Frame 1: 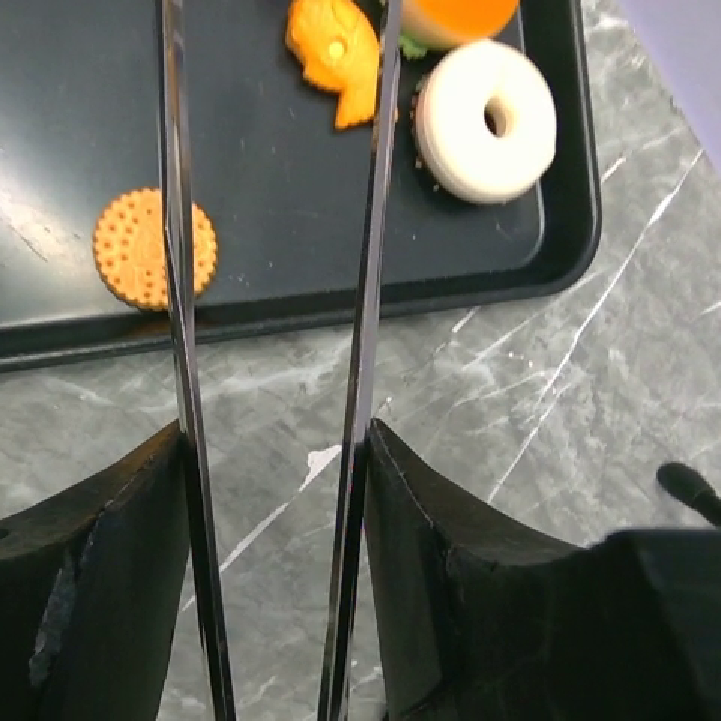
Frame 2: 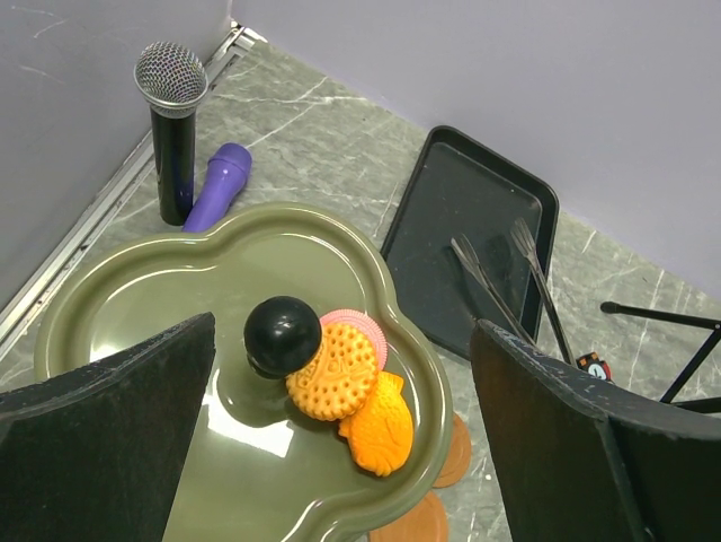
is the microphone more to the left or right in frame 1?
right
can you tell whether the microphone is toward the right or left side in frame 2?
left
